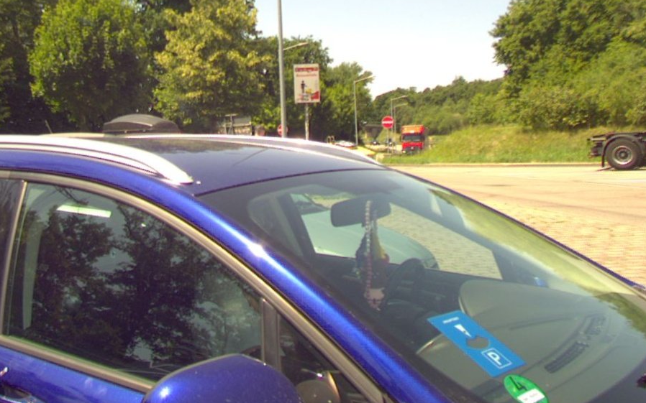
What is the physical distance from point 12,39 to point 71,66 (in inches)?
669

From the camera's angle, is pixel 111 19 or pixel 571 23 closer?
pixel 111 19

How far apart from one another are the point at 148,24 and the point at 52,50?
35.8 metres

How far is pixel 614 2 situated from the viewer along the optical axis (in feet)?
165

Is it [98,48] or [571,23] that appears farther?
[571,23]

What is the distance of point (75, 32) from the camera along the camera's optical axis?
32.8 meters

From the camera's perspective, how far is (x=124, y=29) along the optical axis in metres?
34.1

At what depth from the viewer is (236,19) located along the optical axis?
77.8 feet

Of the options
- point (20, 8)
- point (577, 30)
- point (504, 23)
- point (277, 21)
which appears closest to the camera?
point (277, 21)

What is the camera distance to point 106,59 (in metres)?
33.1

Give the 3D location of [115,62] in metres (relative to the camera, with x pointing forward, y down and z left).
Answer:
(33.20, -6.51, 9.97)

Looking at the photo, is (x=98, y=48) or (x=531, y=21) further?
(x=531, y=21)

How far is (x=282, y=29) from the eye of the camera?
2698 centimetres

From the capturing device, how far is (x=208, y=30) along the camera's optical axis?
22.8 meters

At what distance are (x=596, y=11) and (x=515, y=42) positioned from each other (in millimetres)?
6287

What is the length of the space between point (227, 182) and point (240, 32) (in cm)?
2224

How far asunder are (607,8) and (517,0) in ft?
18.4

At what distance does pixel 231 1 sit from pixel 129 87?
13.7 m

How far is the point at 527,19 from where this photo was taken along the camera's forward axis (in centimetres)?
4984

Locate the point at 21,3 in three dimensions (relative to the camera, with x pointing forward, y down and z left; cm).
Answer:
(4641, -1335, 2091)

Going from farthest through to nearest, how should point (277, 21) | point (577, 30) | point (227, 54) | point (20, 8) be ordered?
1. point (577, 30)
2. point (20, 8)
3. point (277, 21)
4. point (227, 54)

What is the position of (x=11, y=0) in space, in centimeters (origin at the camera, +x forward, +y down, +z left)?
(3950, -1161, 1850)

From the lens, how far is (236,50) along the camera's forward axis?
24.1m
